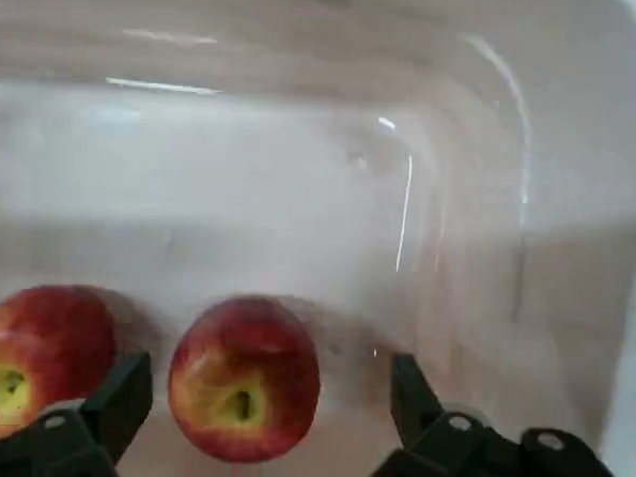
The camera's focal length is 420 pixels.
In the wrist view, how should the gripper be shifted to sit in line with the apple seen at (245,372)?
left: 1.4 centimeters; down: 1.7 centimeters

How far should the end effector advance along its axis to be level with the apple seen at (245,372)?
2.4 centimeters

